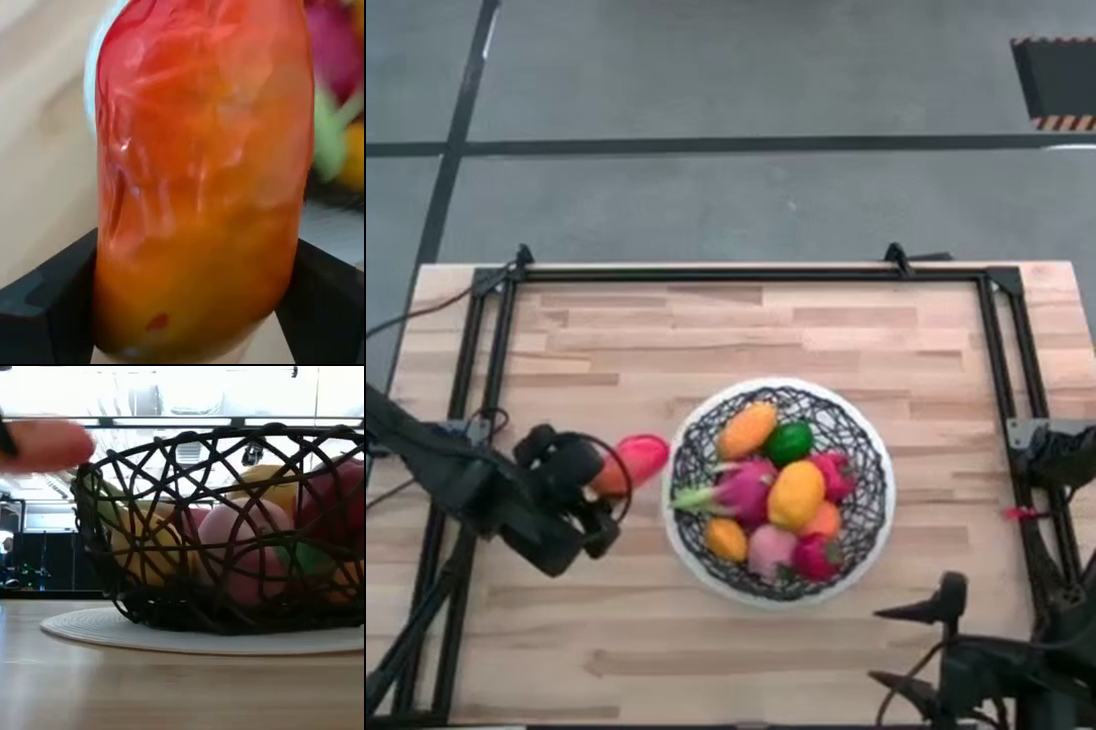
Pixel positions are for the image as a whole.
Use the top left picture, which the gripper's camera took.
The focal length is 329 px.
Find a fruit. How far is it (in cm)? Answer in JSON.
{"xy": [198, 173], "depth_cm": 6.5}
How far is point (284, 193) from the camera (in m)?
0.070
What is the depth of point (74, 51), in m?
0.368
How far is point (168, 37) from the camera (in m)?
0.068
